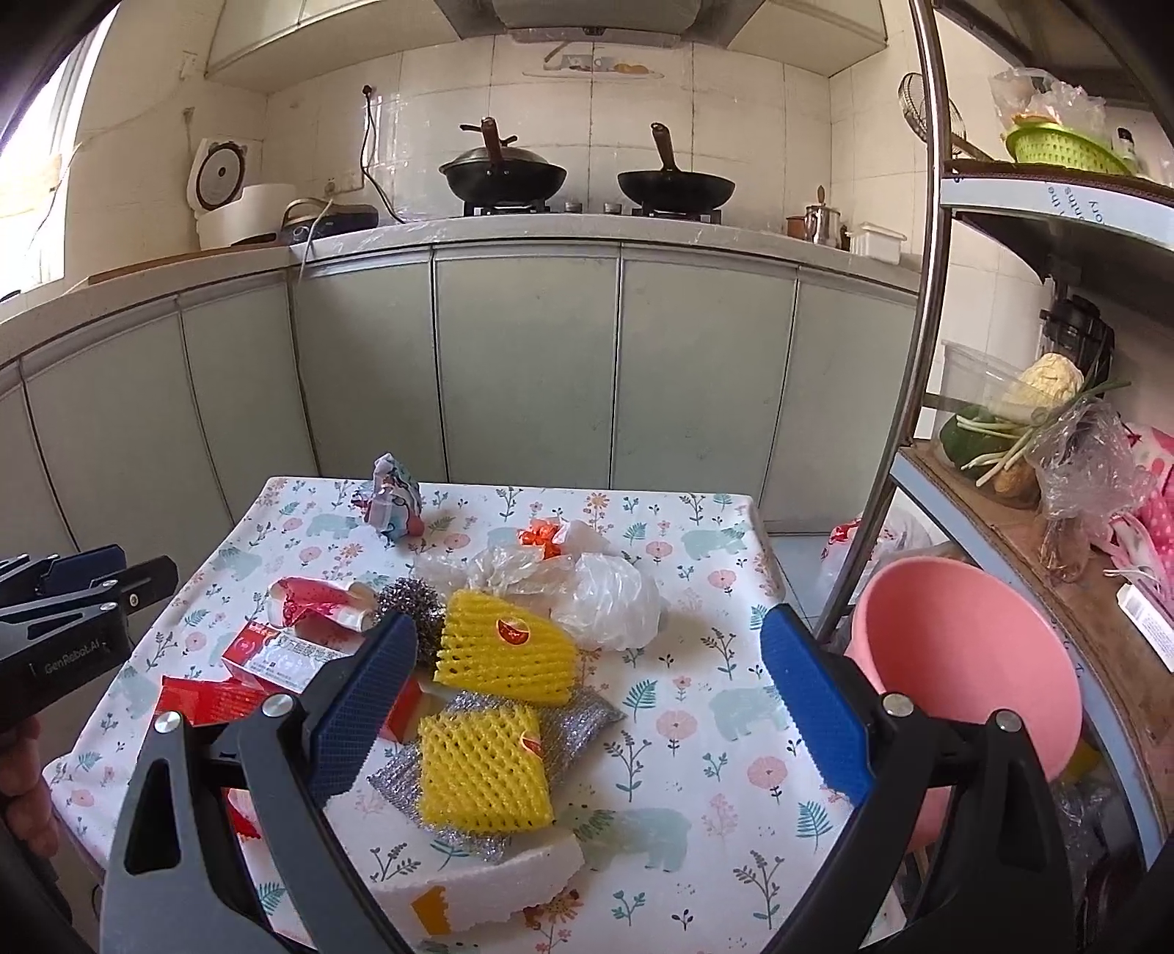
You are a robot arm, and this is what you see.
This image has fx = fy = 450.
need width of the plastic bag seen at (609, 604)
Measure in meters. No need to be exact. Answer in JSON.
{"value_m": 0.06}
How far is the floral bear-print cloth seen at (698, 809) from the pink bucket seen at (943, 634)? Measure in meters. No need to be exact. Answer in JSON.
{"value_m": 0.29}
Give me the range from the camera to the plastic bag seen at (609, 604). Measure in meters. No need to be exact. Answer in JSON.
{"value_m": 0.25}
